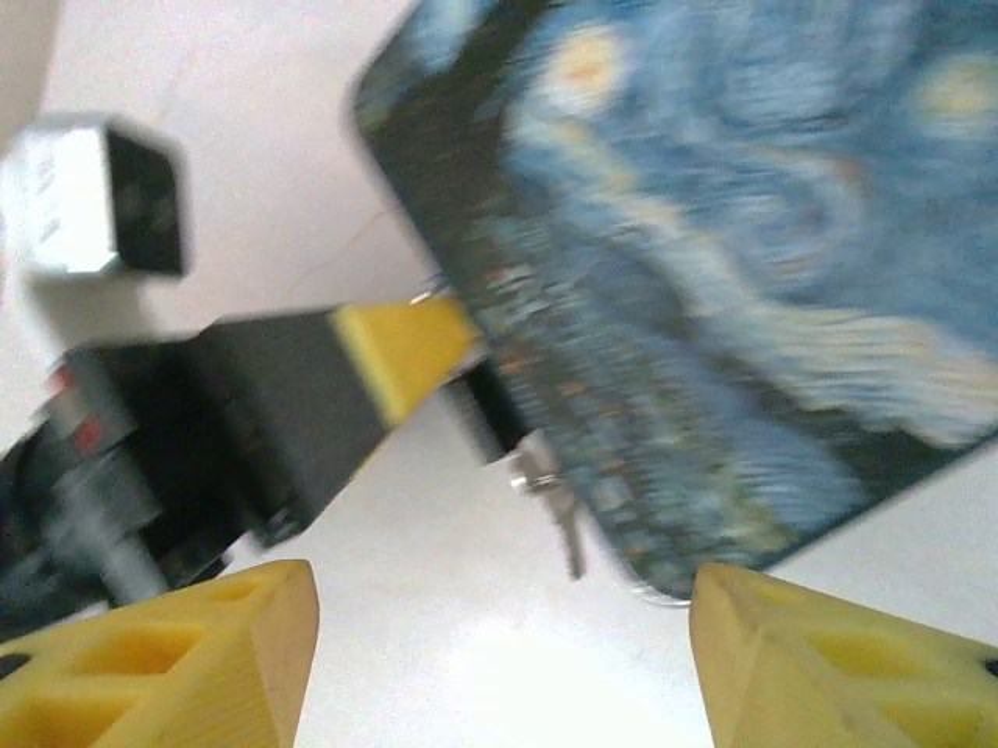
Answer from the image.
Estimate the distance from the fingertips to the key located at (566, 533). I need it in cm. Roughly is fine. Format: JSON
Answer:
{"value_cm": 13}
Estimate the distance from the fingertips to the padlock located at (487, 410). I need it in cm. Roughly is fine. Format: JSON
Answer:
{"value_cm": 9}
